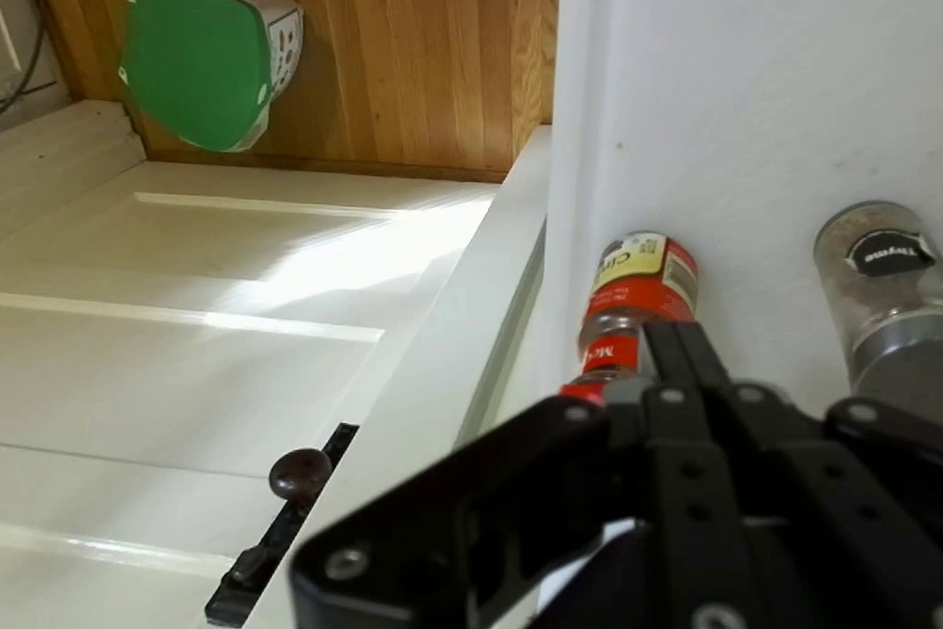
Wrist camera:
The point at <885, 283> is 2.4 inches above the shelf.
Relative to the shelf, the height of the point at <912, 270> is 2.2 inches.
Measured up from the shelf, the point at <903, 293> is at 2.8 inches.
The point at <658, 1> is 0.0 inches above the shelf.
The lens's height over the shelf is 10.6 inches.
